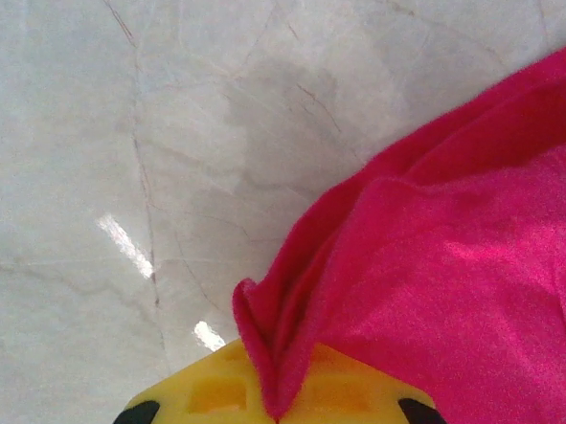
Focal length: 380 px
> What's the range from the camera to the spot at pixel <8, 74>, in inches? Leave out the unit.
3.7
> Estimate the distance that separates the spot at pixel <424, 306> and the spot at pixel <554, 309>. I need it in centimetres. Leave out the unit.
3.9
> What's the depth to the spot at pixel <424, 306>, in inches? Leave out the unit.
4.3
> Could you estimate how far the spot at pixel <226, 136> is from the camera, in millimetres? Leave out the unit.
98
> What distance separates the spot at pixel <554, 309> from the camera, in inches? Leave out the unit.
4.4
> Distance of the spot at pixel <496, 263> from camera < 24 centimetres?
yes
